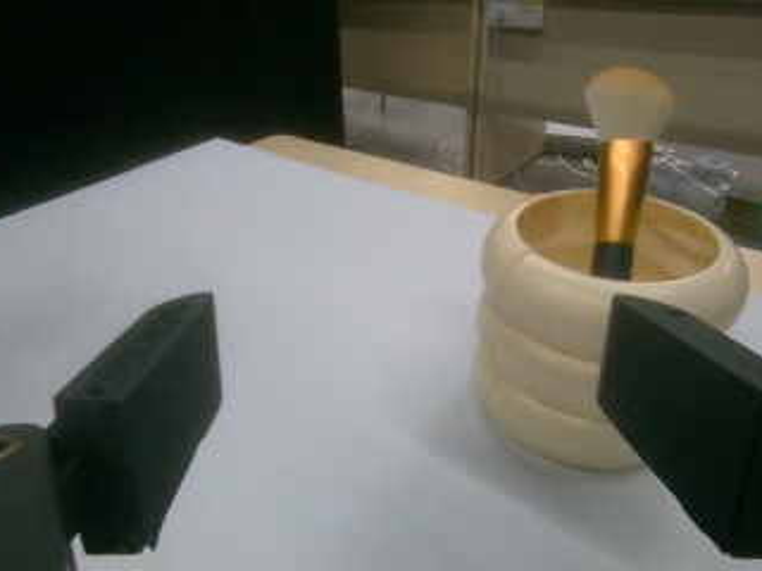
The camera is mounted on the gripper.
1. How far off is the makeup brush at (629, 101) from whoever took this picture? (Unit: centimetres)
22.0 cm
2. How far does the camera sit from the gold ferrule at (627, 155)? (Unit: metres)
0.223 m
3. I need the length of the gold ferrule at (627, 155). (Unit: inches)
1.7 in
